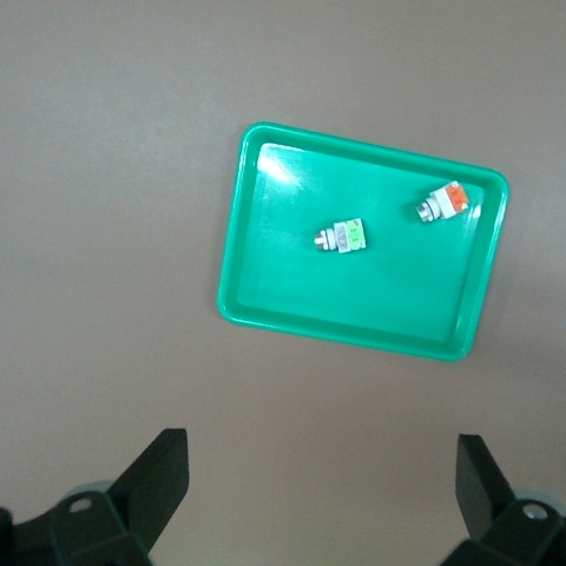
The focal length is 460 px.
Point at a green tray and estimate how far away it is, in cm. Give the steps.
Pixel: (407, 295)
Opposite edges: (230, 218), (490, 272)
Size in pixels = sqrt((490 - 230)^2 + (272 - 218)^2) = 266 px
Physical size ≈ 33.8 cm
Depth = focal length * physical size / size in pixels = 460 * 33.8 / 266 = 58.5 cm
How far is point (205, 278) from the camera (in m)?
0.600
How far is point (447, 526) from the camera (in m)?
0.684
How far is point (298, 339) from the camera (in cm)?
62.1
